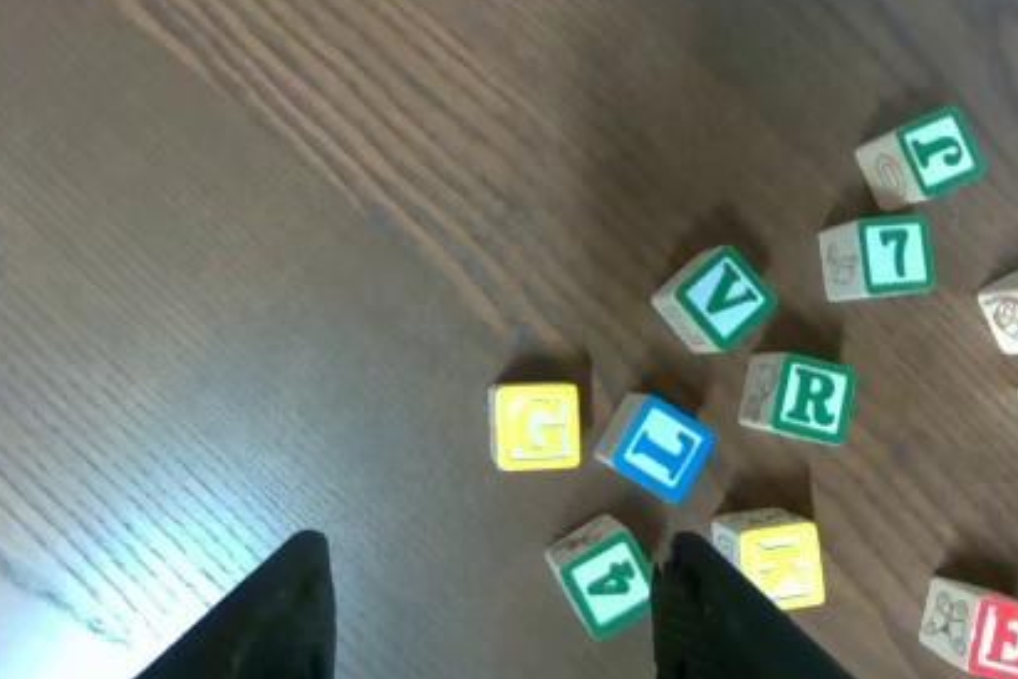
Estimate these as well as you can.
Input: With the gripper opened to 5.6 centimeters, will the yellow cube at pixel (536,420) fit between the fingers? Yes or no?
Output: Yes.
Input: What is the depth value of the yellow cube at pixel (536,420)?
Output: 29.1 centimeters.
